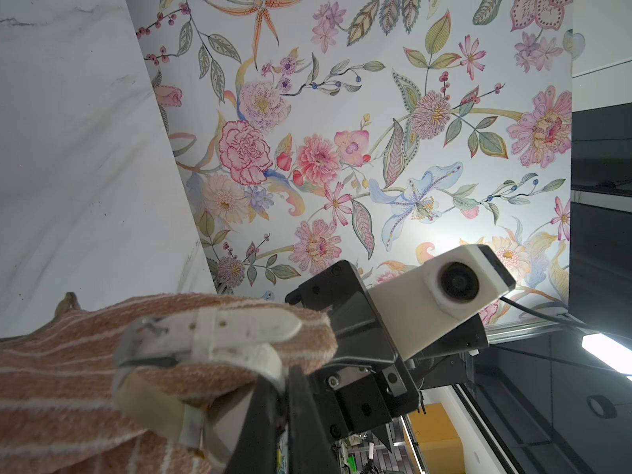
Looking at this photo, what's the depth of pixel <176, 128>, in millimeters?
Close to 635 mm.
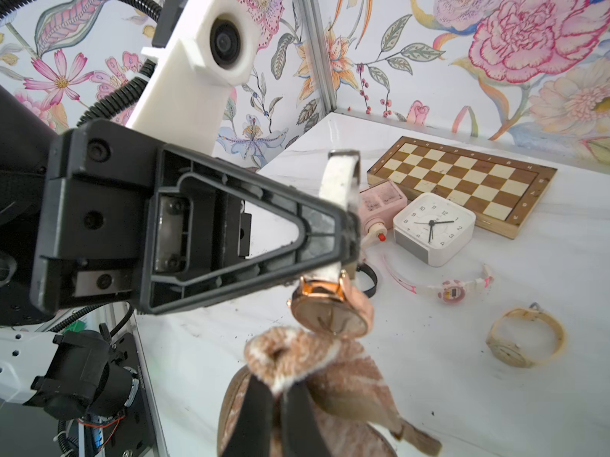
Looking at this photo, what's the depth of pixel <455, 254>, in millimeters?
Close to 410 mm.
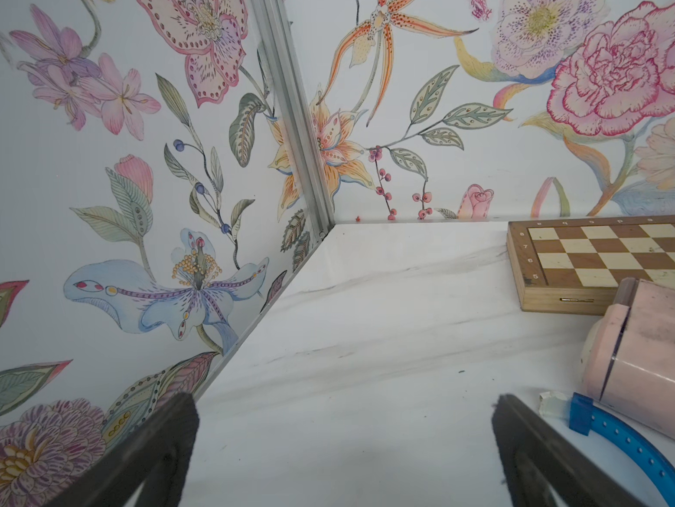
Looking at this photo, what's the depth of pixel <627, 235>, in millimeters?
Close to 276 mm.
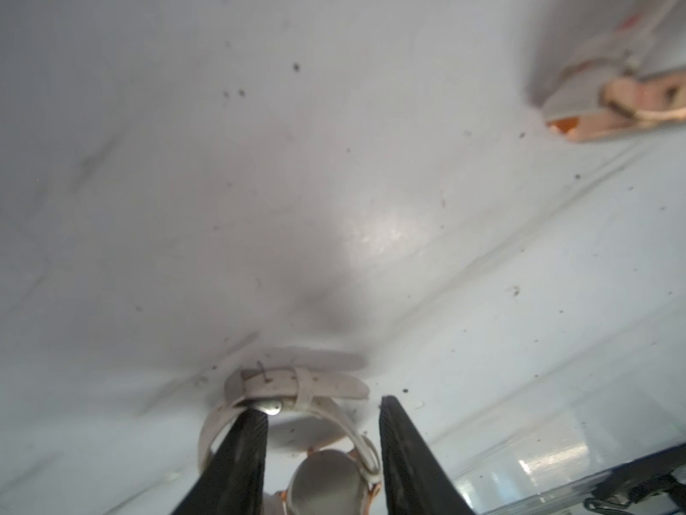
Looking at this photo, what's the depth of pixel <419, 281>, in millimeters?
Close to 85 mm.
